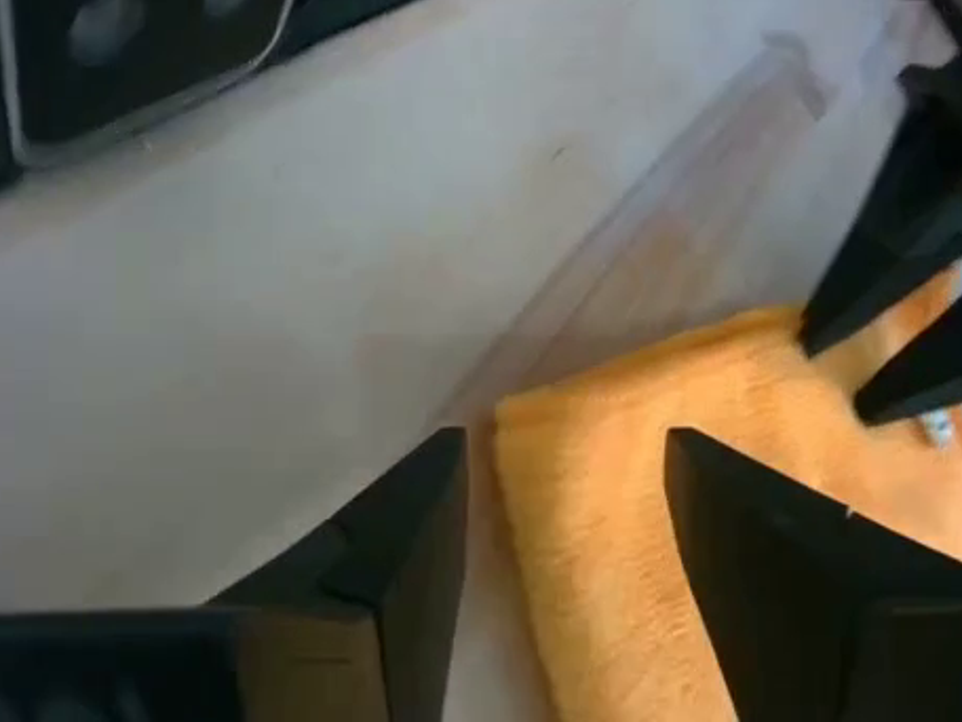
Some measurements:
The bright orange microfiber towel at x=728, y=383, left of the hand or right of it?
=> right
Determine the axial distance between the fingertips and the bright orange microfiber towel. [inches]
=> 2.2
